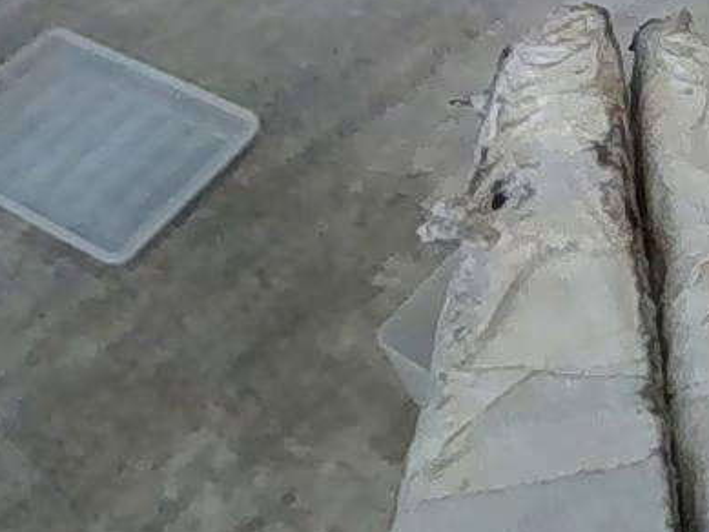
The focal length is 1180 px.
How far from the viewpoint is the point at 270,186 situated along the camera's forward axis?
1.008 meters

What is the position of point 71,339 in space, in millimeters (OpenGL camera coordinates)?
(-212, -53, -945)

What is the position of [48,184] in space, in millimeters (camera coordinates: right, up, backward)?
(-260, 73, -1051)

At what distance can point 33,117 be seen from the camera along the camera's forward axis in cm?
110.7

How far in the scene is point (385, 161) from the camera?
1002 mm

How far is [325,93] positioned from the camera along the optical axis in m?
1.066

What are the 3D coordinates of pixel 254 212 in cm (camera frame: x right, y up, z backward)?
(-8.1, 4.6, -99.3)

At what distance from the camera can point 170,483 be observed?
85.4 centimetres

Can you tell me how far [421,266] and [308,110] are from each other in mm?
213

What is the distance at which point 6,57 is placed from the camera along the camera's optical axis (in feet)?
3.844

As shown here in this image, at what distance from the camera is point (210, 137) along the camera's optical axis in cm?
105.0

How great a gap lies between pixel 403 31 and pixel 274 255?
0.906 feet

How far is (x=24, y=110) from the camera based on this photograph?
111.7cm

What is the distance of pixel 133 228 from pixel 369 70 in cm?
25.2

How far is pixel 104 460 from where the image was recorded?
2.874ft

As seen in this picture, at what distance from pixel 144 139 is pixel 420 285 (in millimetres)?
307

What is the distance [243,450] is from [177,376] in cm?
8.6
